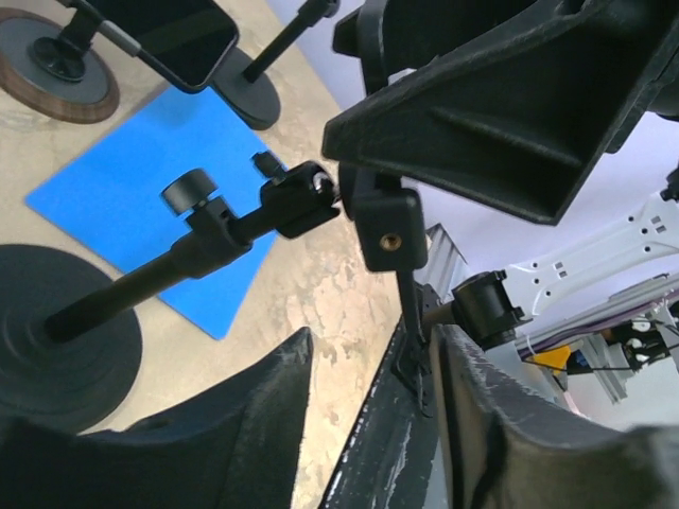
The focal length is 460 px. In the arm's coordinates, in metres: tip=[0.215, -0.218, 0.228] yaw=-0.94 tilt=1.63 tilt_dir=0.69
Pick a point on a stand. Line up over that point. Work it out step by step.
Stand: pixel (34, 57)
Spot straight below the gripper: (74, 496)
Error right in the image ≈ -0.167 m
Error up in the image ≈ 0.244 m
Image right, in the arm's axes = (cos(yaw), sin(yaw)) = (cos(-0.94), sin(-0.94)) = (0.590, -0.808)
Image up, in the arm's axes = (-sin(yaw), cos(yaw)) = (0.808, 0.590)
Move = error right * image right + error up * image up = -0.167 * (0.590, -0.808) + 0.244 * (0.808, 0.590) = (0.099, 0.279) m
New position = tip + move = (0.215, -0.218) + (0.099, 0.279) = (0.314, 0.061) m
Length of the move = sqrt(0.099^2 + 0.279^2) = 0.296 m
Lined up before the move (within 0.02 m)? 0.296 >= 0.02, so no
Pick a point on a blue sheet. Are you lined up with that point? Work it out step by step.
Blue sheet: pixel (185, 135)
Spot straight below the gripper: (74, 496)
Error right in the image ≈ -0.060 m (measured in the arm's xy plane; from this camera angle, the point appears right of the landing spot)
Error up in the image ≈ 0.294 m
Image right, in the arm's axes = (cos(yaw), sin(yaw)) = (cos(-0.94), sin(-0.94)) = (0.590, -0.808)
Image up, in the arm's axes = (-sin(yaw), cos(yaw)) = (0.808, 0.590)
Move = error right * image right + error up * image up = -0.060 * (0.590, -0.808) + 0.294 * (0.808, 0.590) = (0.202, 0.222) m
New position = tip + move = (0.215, -0.218) + (0.202, 0.222) = (0.417, 0.004) m
Length of the move = sqrt(0.202^2 + 0.222^2) = 0.300 m
Lined up (within 0.02 m)? 0.300 >= 0.02, so no
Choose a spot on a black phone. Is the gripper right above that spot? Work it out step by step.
Black phone: pixel (181, 31)
Spot straight below the gripper: (74, 496)
Error right in the image ≈ -0.111 m (measured in the arm's xy plane; from this camera angle, the point appears right of the landing spot)
Error up in the image ≈ 0.268 m
Image right, in the arm's axes = (cos(yaw), sin(yaw)) = (cos(-0.94), sin(-0.94)) = (0.590, -0.808)
Image up, in the arm's axes = (-sin(yaw), cos(yaw)) = (0.808, 0.590)
Move = error right * image right + error up * image up = -0.111 * (0.590, -0.808) + 0.268 * (0.808, 0.590) = (0.151, 0.248) m
New position = tip + move = (0.215, -0.218) + (0.151, 0.248) = (0.366, 0.030) m
Length of the move = sqrt(0.151^2 + 0.248^2) = 0.290 m
Lined up (within 0.02 m)? 0.290 >= 0.02, so no
